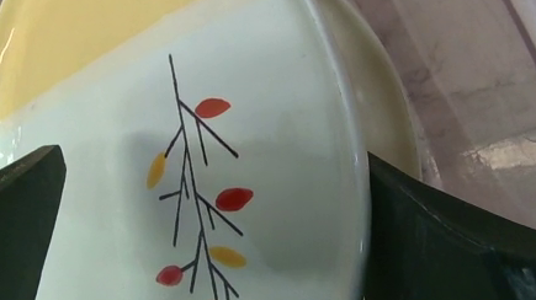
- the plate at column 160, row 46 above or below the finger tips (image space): above
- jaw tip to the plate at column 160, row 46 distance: 4.2 cm
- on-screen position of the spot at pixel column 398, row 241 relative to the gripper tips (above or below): below
